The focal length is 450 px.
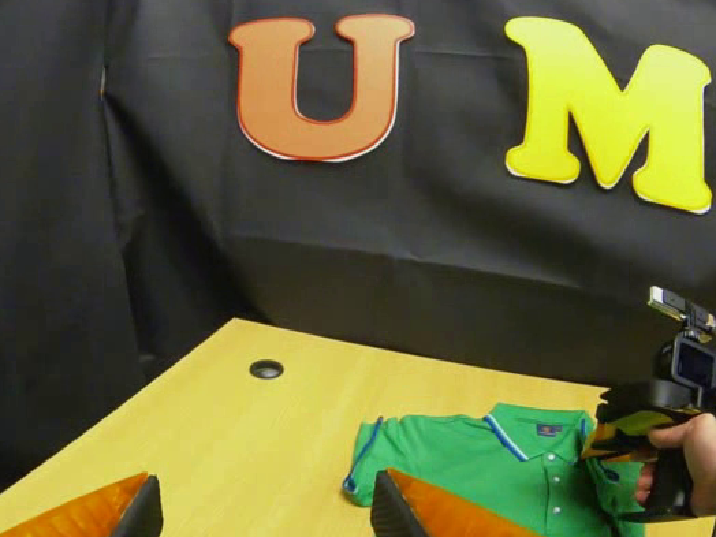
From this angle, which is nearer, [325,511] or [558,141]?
[325,511]

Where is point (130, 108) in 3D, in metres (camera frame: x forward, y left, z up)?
(0.646, 0.381, 0.331)

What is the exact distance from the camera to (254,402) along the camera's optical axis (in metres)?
0.537

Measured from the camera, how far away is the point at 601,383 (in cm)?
63.9

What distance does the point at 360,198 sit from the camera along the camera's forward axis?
661 millimetres

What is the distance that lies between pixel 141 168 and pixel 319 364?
49.7 cm

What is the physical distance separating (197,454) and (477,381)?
42.3 centimetres

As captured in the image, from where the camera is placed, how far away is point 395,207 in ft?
2.135

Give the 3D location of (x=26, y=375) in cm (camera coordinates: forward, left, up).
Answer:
(56.9, 56.1, -20.1)

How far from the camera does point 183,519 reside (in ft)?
1.048

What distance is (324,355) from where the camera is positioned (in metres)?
0.671

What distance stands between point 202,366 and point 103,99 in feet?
1.883

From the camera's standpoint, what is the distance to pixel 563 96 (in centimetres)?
53.8

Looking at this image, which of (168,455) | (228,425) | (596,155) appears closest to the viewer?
(168,455)

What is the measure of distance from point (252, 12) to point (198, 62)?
138 mm

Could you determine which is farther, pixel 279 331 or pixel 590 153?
pixel 279 331

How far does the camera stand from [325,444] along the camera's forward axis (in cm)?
47.0

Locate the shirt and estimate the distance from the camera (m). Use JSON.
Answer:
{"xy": [498, 462], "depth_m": 0.455}
